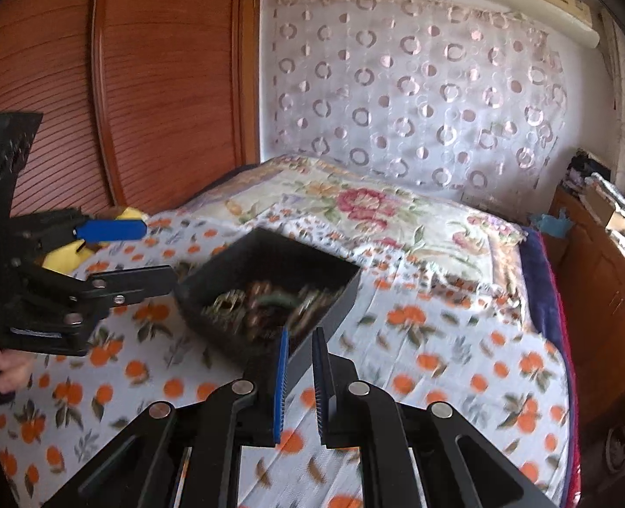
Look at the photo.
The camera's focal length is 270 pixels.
Which one is closer up, the spot at (404, 93) or the spot at (139, 408)?
Answer: It looks like the spot at (139, 408) is nearer.
Is the spot at (496, 126) nearer the camera than the spot at (161, 349), or is it the reverse?
Answer: The spot at (161, 349) is nearer.
For this image, determine the depth of the spot at (95, 134).
Answer: 59.8 centimeters or so.
What's the depth to the spot at (257, 321)?
Answer: 21.4 centimeters from the camera.
For this image, is the spot at (506, 176) less than 400 centimeters away from the camera? Yes or no?
Answer: yes
